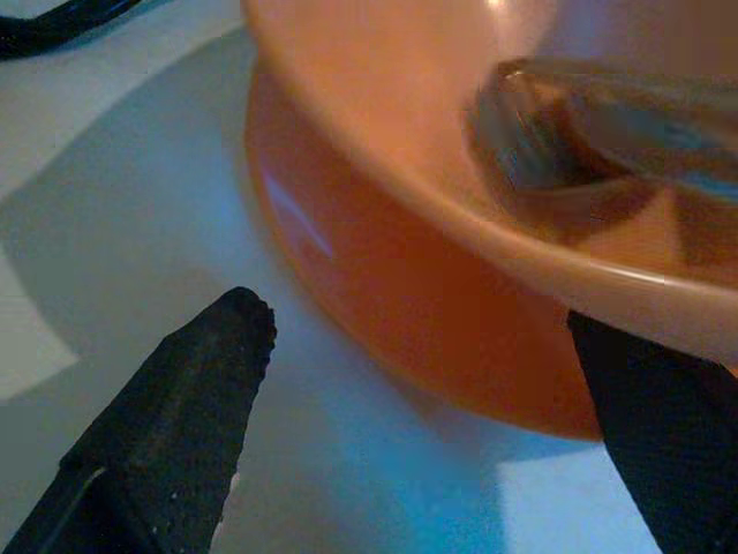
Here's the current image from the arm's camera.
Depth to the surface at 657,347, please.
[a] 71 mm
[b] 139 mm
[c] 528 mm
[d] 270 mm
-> a
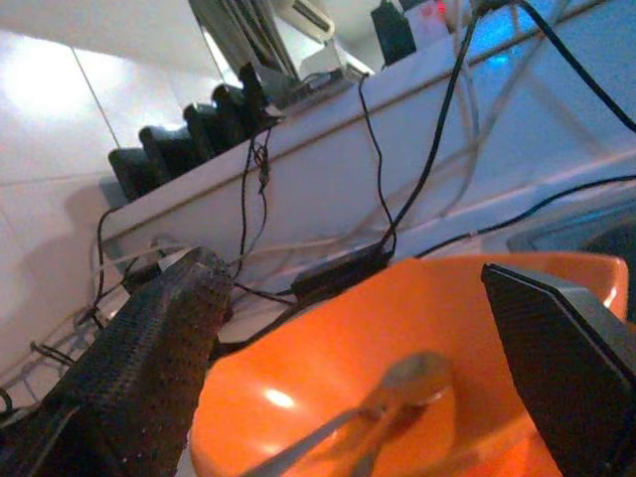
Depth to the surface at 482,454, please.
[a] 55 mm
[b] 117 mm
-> b
